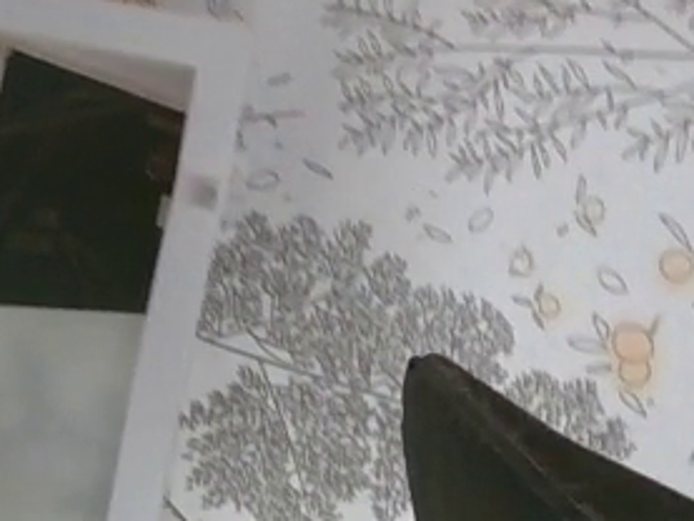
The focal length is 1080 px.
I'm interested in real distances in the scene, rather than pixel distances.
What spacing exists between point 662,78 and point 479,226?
0.06 meters

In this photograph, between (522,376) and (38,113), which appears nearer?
(38,113)

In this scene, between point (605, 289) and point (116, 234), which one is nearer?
point (116, 234)

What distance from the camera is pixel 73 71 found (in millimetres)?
223

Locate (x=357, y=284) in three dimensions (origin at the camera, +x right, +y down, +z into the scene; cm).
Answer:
(0.2, 0.6, 29.8)

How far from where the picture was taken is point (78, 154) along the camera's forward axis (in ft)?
0.75

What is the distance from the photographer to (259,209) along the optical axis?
296 millimetres

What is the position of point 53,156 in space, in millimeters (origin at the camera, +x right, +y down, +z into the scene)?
(-63, -22, 224)

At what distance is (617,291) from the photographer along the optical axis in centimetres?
30.4

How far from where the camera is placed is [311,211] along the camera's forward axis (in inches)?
11.68

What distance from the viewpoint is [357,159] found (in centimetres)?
29.7

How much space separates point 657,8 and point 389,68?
0.07m

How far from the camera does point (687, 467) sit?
306 millimetres

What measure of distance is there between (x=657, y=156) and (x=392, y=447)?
10.6 cm

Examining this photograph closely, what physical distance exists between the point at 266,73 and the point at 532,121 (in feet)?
0.24

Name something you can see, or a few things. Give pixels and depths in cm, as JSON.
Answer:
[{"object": "white tray", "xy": [184, 356], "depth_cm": 22.0}]

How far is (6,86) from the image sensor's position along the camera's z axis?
0.21 m
